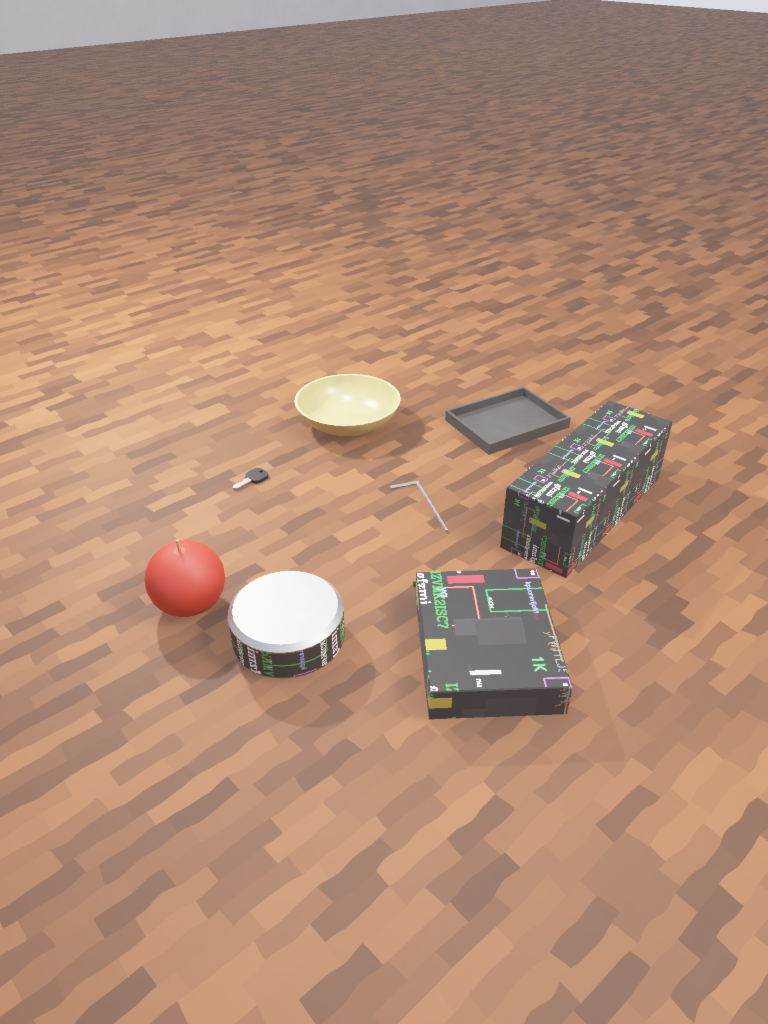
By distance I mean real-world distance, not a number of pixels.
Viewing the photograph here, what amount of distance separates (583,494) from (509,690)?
0.191 m

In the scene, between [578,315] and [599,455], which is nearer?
[599,455]

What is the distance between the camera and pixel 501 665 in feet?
1.779

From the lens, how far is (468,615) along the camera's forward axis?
1.906ft

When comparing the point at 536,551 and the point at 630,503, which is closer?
the point at 536,551

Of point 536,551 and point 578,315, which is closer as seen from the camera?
point 536,551

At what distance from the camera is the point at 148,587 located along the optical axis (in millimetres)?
597

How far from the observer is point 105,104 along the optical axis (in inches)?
90.52

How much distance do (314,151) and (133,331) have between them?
1.001 metres

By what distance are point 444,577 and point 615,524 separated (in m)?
0.192

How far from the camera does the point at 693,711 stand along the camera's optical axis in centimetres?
54.6

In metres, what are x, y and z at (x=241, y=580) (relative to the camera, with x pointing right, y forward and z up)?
(-0.118, 0.656, -0.057)

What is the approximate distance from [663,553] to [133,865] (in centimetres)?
47.6

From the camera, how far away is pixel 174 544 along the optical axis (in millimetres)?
608

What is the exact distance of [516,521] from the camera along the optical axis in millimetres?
660

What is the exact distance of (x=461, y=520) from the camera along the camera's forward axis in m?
0.719

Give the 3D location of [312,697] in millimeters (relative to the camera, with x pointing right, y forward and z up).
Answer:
(-50, 558, -131)
